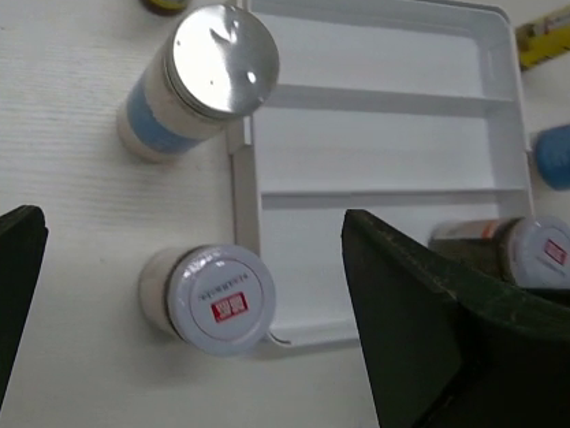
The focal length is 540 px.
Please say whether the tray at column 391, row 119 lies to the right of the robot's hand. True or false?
True
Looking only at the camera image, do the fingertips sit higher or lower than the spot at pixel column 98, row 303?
In the camera image, the fingertips appear higher than the spot at pixel column 98, row 303.
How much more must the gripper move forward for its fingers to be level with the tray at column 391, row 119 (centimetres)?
24.3 cm forward.
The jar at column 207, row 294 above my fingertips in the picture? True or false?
False.
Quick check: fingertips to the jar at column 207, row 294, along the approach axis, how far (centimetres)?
4.7 cm from the fingertips.
